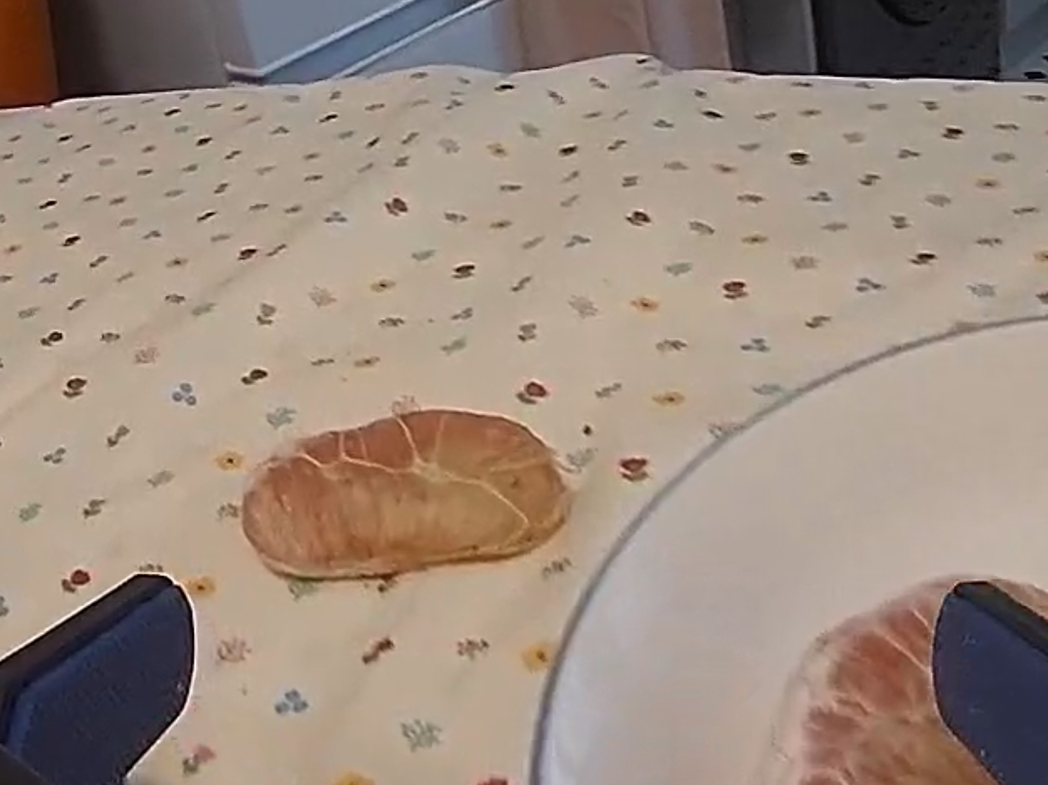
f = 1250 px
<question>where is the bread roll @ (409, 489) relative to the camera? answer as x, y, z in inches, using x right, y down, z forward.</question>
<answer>-1.3, 1.7, 10.7</answer>
